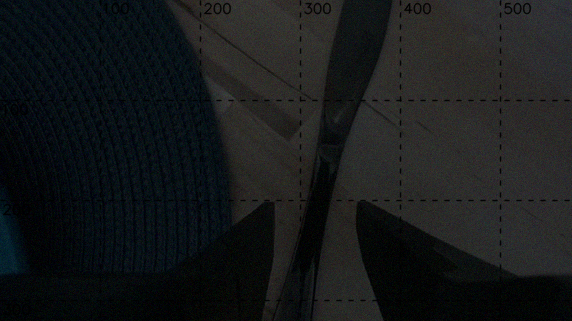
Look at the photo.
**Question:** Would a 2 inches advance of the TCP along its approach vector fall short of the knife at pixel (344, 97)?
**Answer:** no

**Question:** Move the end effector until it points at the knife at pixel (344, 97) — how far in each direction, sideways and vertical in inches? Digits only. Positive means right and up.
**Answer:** +0.6, +1.5

